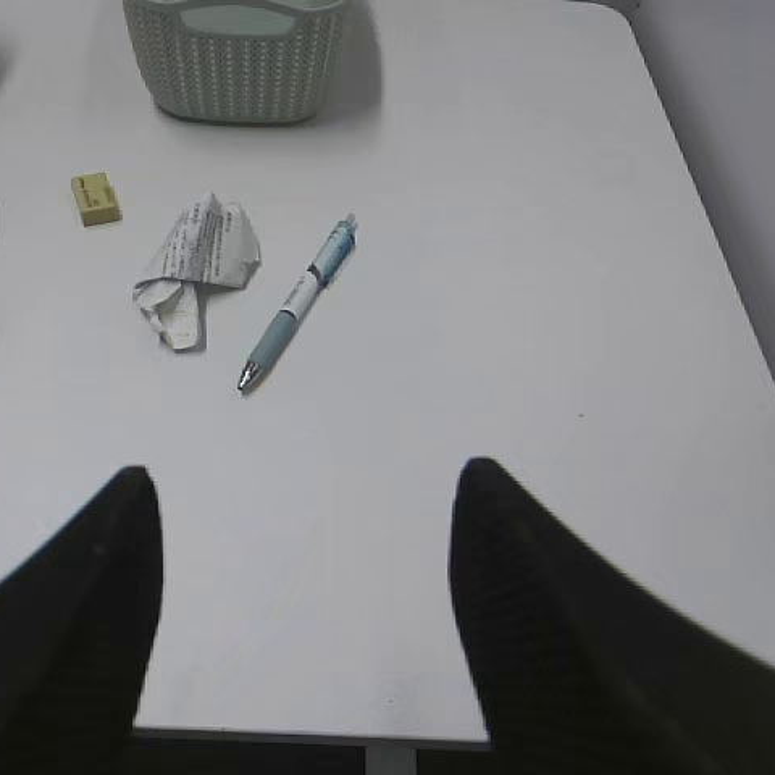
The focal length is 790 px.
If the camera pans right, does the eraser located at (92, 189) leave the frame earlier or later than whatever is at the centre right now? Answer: earlier
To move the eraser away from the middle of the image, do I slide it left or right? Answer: left
